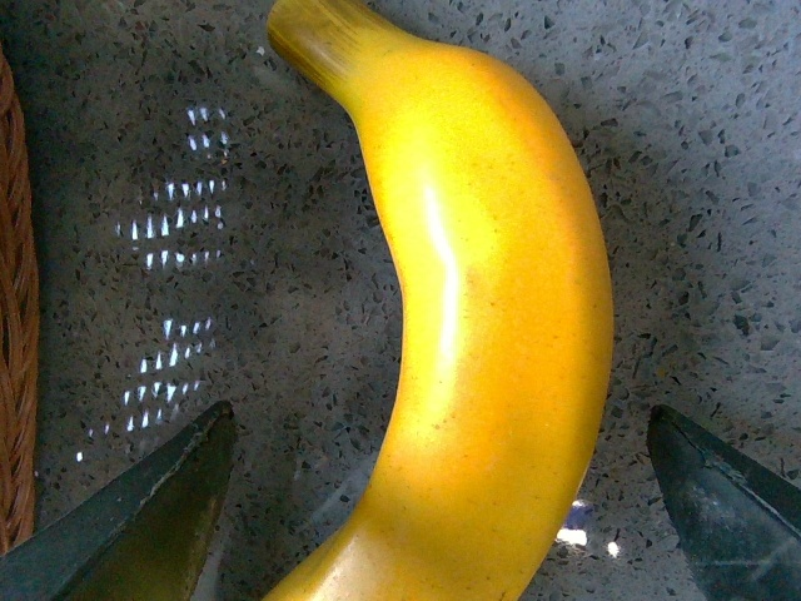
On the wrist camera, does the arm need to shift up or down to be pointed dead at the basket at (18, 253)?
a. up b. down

a

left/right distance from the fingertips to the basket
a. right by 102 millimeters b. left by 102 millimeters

b

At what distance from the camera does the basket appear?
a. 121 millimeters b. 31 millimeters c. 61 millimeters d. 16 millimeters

a

